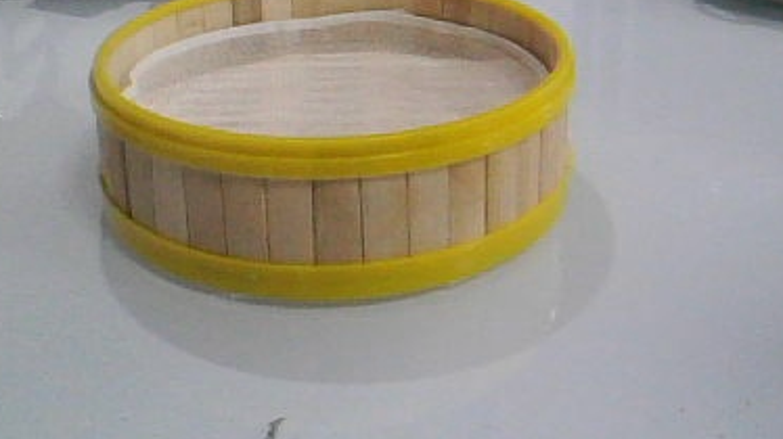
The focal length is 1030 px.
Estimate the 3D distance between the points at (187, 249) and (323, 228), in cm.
5.9
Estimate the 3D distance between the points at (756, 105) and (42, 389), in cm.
40.6
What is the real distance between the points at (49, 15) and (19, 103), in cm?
16.6
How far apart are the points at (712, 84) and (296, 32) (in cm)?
24.7
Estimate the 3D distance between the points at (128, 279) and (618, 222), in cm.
21.5
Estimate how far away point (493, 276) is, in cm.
42.2
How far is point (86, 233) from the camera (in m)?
0.458
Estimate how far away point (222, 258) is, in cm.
40.1
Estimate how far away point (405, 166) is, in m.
0.386
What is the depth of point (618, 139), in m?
0.543
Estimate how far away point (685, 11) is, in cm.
73.2
